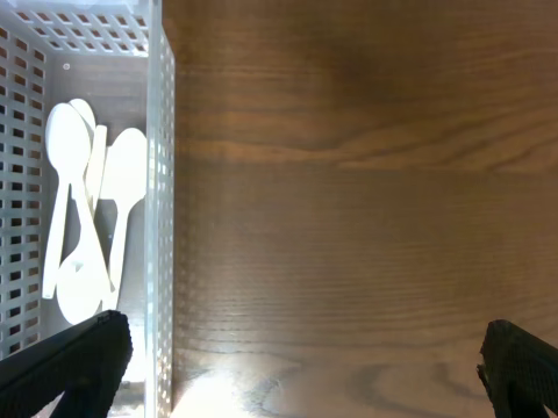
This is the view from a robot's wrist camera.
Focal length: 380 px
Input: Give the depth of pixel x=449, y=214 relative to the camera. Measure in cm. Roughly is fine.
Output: ~34 centimetres.
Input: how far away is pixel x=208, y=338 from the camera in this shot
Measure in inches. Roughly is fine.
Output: ~13 inches.
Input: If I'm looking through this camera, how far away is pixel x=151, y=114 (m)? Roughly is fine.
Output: ~0.25 metres.
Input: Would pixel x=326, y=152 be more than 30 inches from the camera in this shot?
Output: Nope.
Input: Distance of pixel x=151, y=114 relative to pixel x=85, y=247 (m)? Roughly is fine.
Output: ~0.14 metres.
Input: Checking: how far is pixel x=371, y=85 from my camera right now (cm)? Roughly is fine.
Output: ~34 centimetres.
